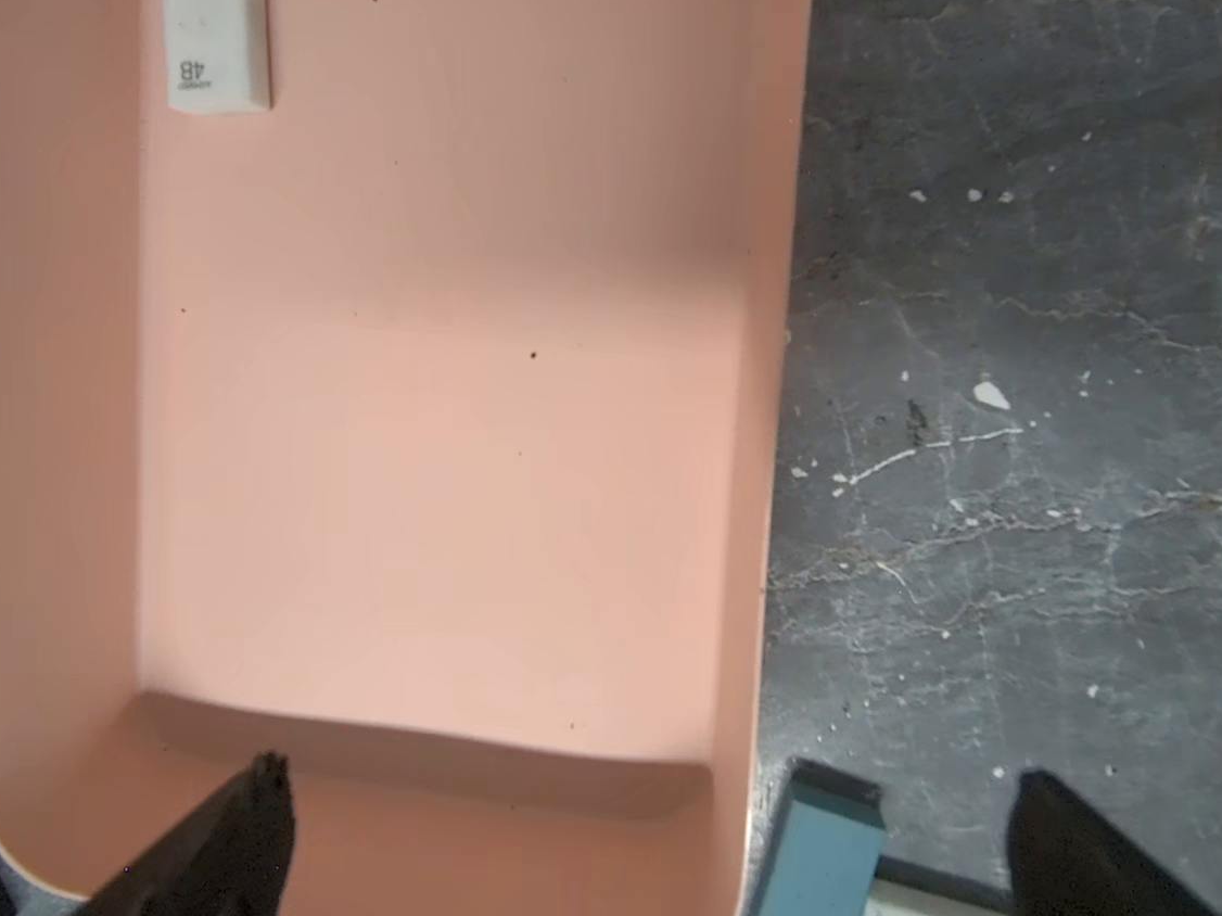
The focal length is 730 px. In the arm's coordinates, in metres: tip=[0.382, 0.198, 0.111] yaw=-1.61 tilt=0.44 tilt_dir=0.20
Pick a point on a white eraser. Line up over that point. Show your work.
White eraser: at (215, 14)
Spot straight below the gripper: (706, 579)
Error right in the image ≈ -0.128 m
Error up in the image ≈ 0.137 m
Image right, in the arm's axes = (cos(yaw), sin(yaw)) = (cos(-1.61), sin(-1.61)) = (-0.039, -0.999)
Image up, in the arm's axes = (-sin(yaw), cos(yaw)) = (0.999, -0.039)
Move = error right * image right + error up * image up = -0.128 * (-0.039, -0.999) + 0.137 * (0.999, -0.039) = (0.142, 0.123) m
Target = tip + move = (0.382, 0.198) + (0.142, 0.123) = (0.524, 0.321) m
Length of the move = sqrt(0.142^2 + 0.123^2) = 0.188 m
Lined up before the move (within 0.02 m)? 0.188 >= 0.02, so no
